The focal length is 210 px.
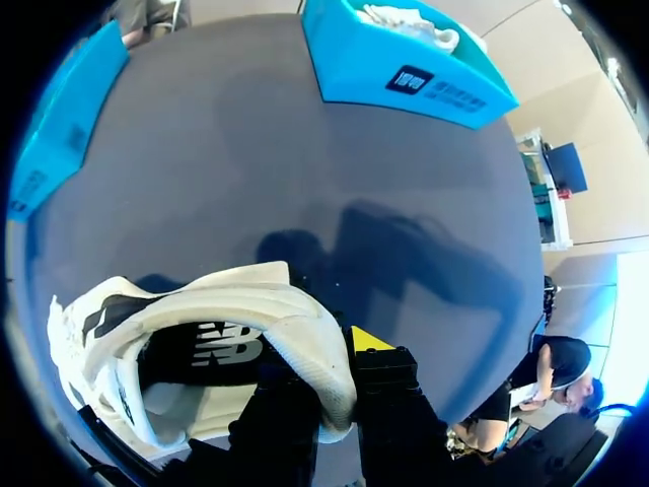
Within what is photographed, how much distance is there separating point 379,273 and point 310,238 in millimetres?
93

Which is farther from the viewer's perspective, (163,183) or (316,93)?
(316,93)

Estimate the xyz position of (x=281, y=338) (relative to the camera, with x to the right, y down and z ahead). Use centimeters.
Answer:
(-2.2, 3.3, 7.3)

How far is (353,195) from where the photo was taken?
0.250m

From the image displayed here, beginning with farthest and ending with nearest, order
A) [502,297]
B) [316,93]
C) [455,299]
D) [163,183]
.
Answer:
[502,297] → [455,299] → [316,93] → [163,183]

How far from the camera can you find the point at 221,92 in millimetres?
200

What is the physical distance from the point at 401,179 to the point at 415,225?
0.220 feet

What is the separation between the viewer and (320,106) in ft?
0.803

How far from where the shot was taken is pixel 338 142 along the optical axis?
24.9cm

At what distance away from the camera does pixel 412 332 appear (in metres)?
0.266

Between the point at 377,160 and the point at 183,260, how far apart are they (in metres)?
0.266

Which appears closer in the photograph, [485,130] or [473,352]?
[473,352]

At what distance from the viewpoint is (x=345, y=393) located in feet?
0.218

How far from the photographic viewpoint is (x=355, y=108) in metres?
0.261

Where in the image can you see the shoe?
(255, 305)

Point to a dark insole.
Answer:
[208, 350]

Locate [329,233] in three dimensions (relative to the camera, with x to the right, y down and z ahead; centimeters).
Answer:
(-1.1, -1.8, 23.8)

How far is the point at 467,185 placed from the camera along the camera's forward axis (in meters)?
0.326
